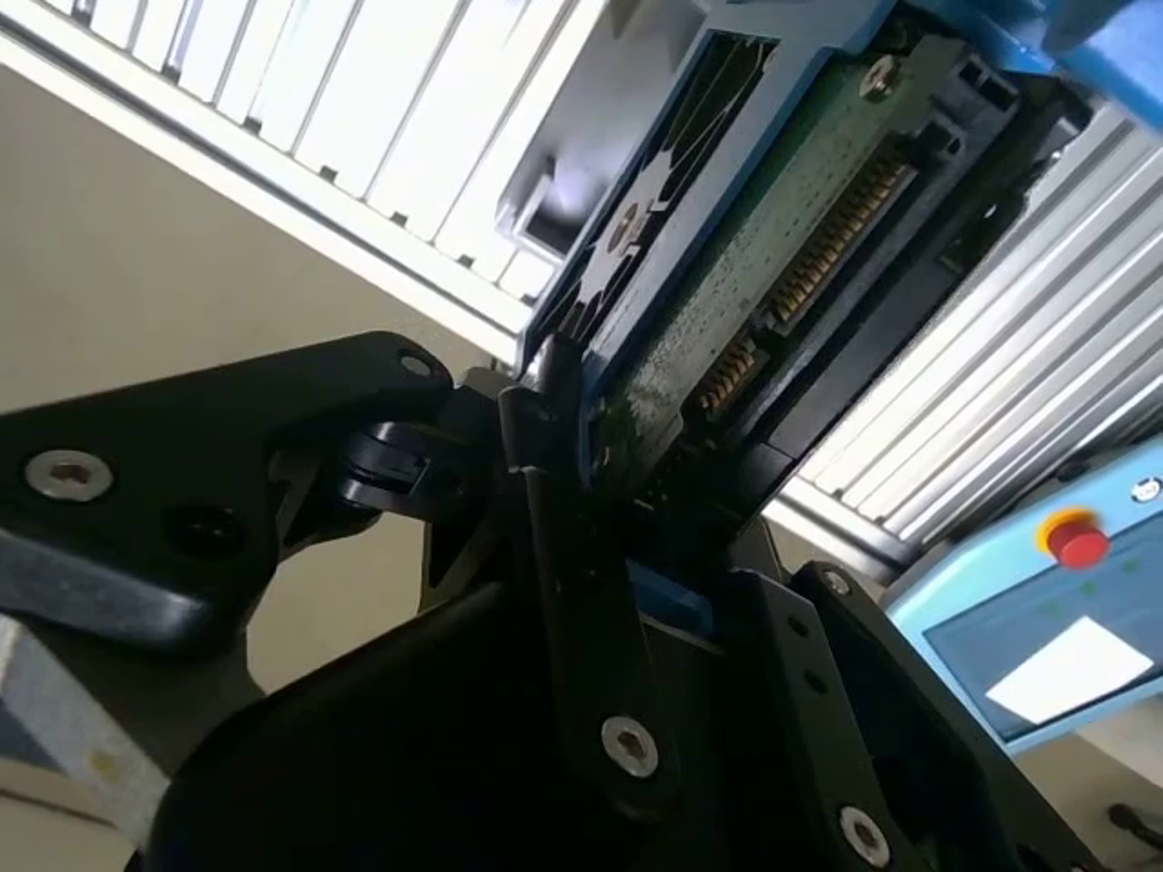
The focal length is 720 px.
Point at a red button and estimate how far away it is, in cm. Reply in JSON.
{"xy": [1076, 544], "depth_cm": 41.2}
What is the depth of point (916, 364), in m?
0.42
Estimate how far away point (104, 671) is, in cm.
6.1
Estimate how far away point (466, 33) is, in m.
0.34
